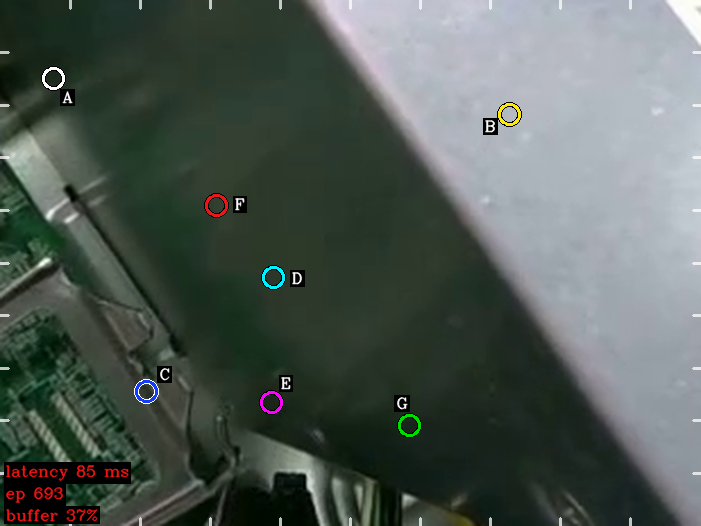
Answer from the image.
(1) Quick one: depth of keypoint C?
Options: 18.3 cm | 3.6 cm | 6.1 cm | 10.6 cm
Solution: 18.3 cm
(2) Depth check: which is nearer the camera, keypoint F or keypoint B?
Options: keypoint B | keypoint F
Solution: keypoint B
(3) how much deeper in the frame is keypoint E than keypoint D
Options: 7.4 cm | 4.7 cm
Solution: 4.7 cm
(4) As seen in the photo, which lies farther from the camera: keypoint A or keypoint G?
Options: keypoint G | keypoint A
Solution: keypoint A
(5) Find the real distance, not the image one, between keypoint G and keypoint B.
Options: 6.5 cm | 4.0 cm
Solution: 4.0 cm
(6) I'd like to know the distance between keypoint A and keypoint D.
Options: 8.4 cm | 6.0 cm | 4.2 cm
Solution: 6.0 cm
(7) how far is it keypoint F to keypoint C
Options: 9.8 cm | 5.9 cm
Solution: 9.8 cm
